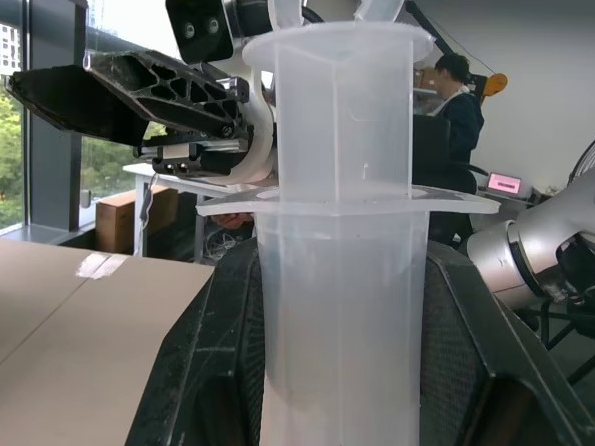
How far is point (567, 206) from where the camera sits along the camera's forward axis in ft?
0.83

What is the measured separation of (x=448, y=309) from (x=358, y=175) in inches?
1.16

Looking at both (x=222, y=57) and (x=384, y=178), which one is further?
(x=222, y=57)

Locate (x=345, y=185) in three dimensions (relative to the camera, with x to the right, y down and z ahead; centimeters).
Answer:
(0.9, -0.7, 7.6)

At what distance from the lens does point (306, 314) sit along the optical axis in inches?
3.13

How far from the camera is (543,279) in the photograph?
0.26 m

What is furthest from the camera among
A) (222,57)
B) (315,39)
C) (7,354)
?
(7,354)

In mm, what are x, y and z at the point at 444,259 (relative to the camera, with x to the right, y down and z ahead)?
(30, 7, 80)

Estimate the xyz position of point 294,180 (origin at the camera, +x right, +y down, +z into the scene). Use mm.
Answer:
(-1, -8, 79)

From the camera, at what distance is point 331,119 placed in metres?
0.08

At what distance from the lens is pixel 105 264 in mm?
609

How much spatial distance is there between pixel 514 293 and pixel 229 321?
0.27 meters

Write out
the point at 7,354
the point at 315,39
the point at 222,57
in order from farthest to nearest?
1. the point at 7,354
2. the point at 222,57
3. the point at 315,39

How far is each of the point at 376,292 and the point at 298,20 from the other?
0.06 meters

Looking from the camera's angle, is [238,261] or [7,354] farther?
[7,354]

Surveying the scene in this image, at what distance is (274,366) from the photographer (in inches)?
3.38

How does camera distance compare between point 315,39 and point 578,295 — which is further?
point 578,295

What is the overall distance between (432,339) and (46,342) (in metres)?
0.46

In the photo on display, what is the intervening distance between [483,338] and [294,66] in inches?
2.29

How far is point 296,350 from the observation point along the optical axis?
82 mm

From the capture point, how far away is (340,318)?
0.08 metres

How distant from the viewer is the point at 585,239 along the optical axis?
0.799 feet
